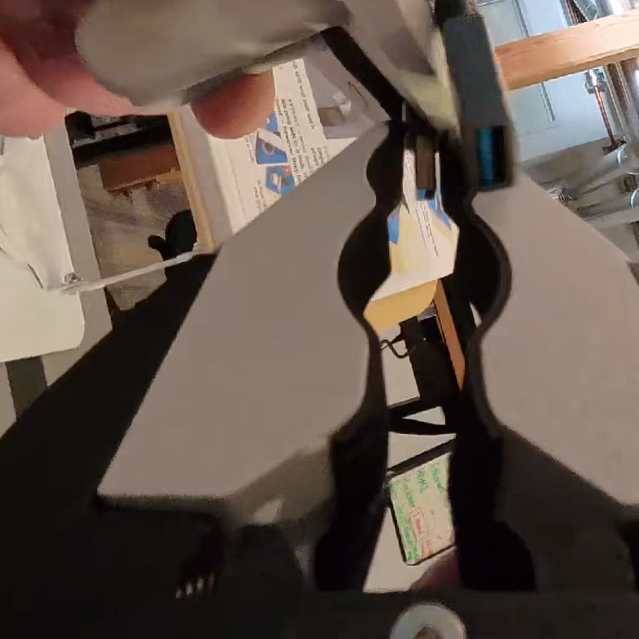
* **additional distance pixel column 537, row 10 beyond pixel column 144, row 516 (mm):** 3796
* **additional distance pixel column 275, row 267 beyond pixel column 326, row 474 (mm):** 22
* **additional distance pixel column 592, row 216 beyond pixel column 423, row 59 (mm):** 3885
* **range pixel column 144, row 516 to pixel column 537, row 10 (mm):** 4563
* **d(pixel column 428, row 356, pixel column 592, row 216) (mm):** 2805
* **estimated depth of pixel column 428, row 356 (mm):** 1756
